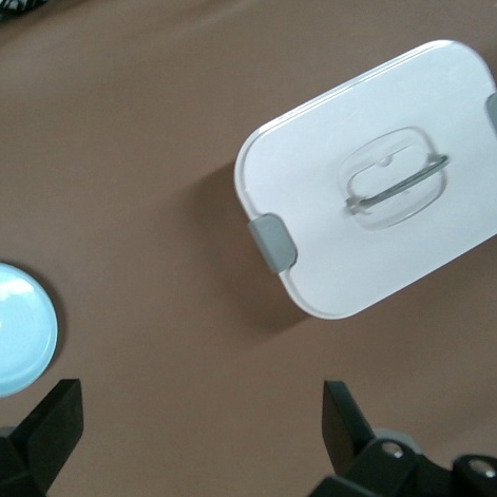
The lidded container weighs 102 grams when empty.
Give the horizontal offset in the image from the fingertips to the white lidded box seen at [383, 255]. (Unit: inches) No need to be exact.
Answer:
Right 7 inches.
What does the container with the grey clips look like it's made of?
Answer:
It looks like it's made of plastic.
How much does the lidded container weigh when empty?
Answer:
102 grams
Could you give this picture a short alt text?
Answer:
Open robot gripper above a lidded container and a light blue round object
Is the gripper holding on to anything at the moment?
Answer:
No, its black jaws are open with nothing between them.
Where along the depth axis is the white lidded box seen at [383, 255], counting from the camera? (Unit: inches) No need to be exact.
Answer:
19 inches.
